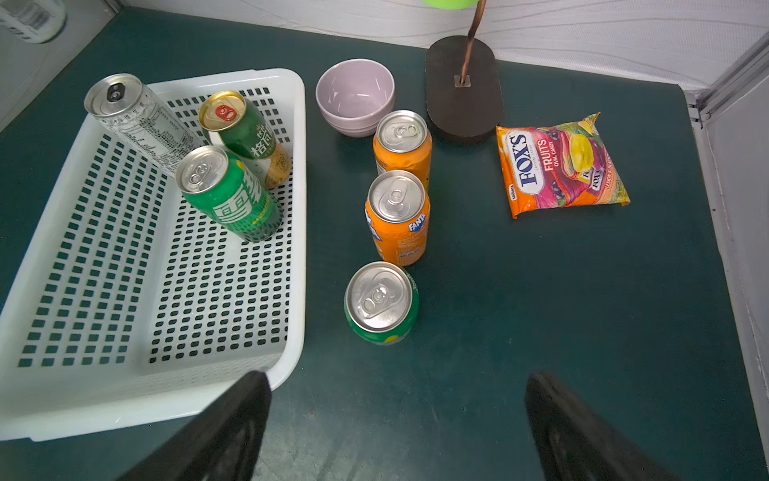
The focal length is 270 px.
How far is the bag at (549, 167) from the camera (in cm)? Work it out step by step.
Physical size ~ 15.0 cm
Opposite edges: (503, 174), (611, 159)
Size in the image = sqrt((611 - 503)**2 + (174 - 159)**2) = 109 px
Distance from the camera = focal length * physical size / size in the image = 270 * 15.0 / 109 = 37.2 cm
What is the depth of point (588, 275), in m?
0.348
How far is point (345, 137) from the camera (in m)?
0.449
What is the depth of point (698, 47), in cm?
41.2
